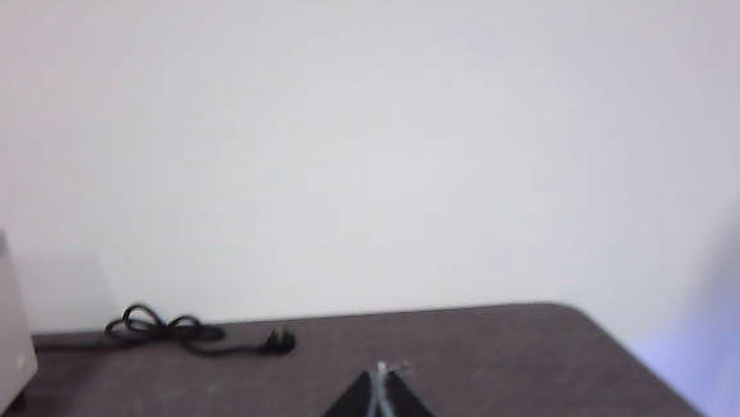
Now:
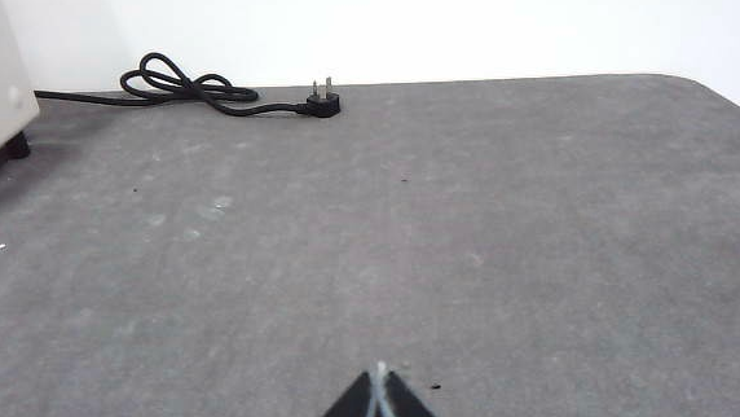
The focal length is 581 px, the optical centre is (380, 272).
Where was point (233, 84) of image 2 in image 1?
[202, 323]
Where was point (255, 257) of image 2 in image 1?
out of view
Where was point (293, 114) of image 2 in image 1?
[253, 354]
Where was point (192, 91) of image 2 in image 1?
[166, 333]
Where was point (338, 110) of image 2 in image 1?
[292, 348]
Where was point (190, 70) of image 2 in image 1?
[166, 315]
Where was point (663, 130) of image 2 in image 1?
[552, 363]
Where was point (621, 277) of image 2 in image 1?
out of view
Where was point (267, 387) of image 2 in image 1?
out of view
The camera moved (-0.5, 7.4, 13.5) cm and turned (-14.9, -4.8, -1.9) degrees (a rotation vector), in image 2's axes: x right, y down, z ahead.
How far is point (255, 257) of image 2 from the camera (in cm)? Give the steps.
Same point in image 1: out of view, so can't triangulate
Depth by eye: about 39.7 cm
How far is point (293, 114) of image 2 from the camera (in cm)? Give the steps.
Same point in image 1: (253, 354)
Lens distortion: small
Without the rotation = (253, 354) rotated by (14.9, 4.8, 1.9) degrees = (304, 198)
Parallax in y = 198 - 114 = 84 px
Pixels from centre = 198 - 272 = -74 px
Depth = (focal length * move down - pixels from centre * move ahead) / parallax = (581 * 7.4 - (-74) * 13.5) / 84 = (4299.4 - (-999)) / 84 = 5298.4 / 84 = 63.1 cm
